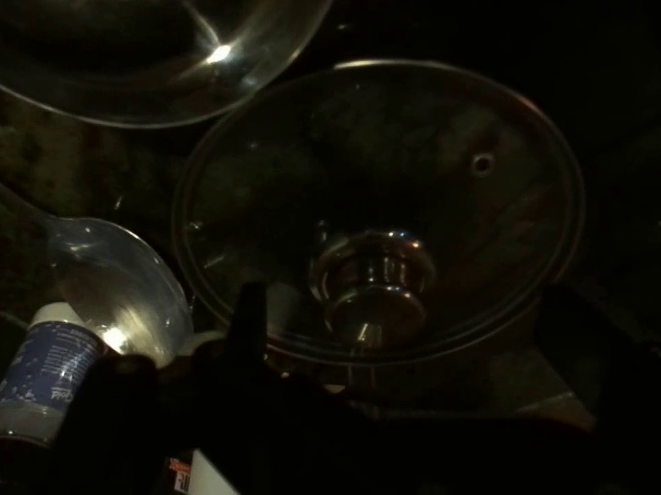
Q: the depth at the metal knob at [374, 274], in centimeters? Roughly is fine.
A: Around 22 cm.
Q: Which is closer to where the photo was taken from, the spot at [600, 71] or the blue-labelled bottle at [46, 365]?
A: The spot at [600, 71].
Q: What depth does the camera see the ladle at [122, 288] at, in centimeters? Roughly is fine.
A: Estimated at 25 cm.
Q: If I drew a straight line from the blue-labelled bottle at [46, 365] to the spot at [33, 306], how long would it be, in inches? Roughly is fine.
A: My estimate is 2 in.
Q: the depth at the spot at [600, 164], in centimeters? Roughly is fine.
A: I'd estimate 23 cm.
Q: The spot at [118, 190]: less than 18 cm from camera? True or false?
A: false
